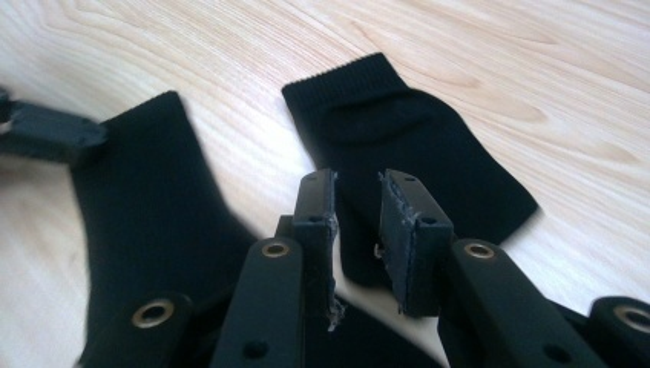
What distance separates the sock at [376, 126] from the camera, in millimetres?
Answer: approx. 192 mm
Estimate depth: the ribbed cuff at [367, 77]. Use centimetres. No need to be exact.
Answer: approx. 21 cm
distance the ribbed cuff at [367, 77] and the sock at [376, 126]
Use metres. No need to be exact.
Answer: approx. 0.04 m
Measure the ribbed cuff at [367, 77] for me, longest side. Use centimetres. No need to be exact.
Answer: approx. 7 cm
